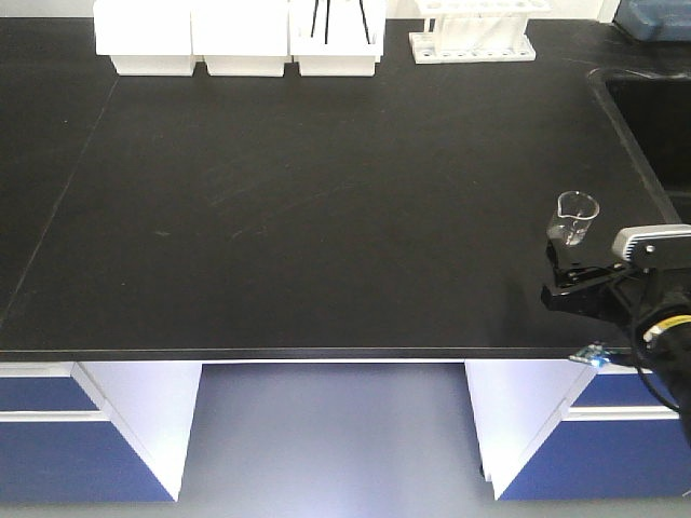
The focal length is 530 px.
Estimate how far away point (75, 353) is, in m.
0.592
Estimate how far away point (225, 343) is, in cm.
58.9
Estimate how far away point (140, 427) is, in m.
0.895
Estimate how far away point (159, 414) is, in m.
0.987
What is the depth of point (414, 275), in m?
0.653
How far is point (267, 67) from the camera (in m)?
0.916
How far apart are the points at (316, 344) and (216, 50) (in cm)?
56.5
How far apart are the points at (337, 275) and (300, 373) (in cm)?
81.9
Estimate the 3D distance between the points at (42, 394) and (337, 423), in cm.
75.4
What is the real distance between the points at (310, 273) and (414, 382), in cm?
82.7
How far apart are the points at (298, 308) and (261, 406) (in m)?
0.821
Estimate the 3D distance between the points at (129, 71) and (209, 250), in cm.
45.5
